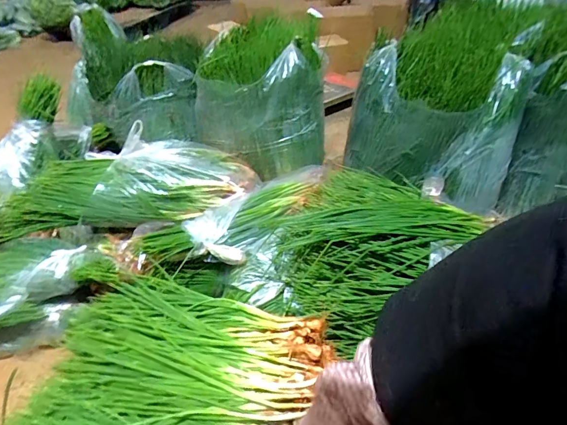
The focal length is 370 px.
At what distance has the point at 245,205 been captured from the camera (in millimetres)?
958

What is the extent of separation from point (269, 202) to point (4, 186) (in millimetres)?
853

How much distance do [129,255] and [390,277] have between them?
67.9 cm

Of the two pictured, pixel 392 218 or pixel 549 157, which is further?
pixel 549 157

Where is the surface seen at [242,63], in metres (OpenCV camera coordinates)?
(-0.117, -0.423, 1.058)

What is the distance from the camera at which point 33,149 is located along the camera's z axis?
1161 mm

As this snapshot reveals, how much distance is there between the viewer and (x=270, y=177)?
1.253 m

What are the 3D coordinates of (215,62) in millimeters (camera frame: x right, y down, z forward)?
(-198, -433, 1067)

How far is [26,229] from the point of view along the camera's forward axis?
3.014ft

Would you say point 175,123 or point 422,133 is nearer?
point 422,133

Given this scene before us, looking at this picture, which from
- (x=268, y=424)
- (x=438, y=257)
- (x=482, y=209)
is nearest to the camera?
(x=268, y=424)

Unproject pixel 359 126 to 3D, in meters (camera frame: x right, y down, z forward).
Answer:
(0.217, -0.249, 1.110)

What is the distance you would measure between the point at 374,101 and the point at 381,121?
0.060m

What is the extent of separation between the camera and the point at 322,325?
73.6cm

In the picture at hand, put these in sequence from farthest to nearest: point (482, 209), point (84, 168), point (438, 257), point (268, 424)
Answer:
1. point (482, 209)
2. point (84, 168)
3. point (438, 257)
4. point (268, 424)

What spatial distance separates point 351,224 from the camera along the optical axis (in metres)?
0.790

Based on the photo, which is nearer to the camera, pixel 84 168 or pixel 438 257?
pixel 438 257

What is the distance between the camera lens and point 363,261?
799 millimetres

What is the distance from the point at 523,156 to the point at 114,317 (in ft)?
3.393

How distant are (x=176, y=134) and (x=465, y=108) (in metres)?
0.941

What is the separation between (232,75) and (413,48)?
481 millimetres

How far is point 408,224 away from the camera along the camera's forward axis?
2.609 ft

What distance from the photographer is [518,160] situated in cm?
98.6
